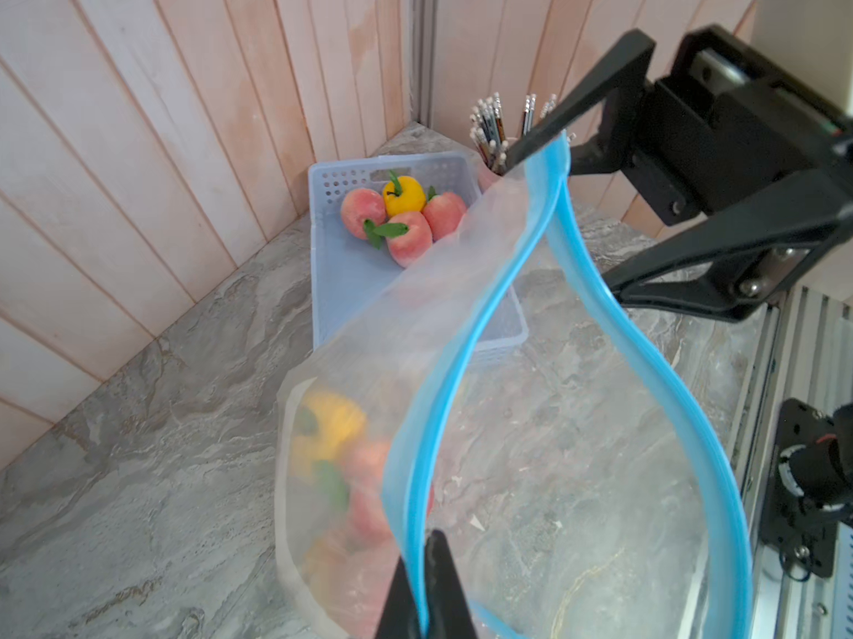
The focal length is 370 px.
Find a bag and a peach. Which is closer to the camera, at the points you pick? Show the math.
Bag: at (531, 449), depth ≈ 45.7 cm
Peach: at (362, 203), depth ≈ 54.5 cm
Compare the depths: 45.7 < 54.5
Closer: bag
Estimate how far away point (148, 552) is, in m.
0.393
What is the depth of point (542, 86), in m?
0.600
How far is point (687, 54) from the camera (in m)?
0.175
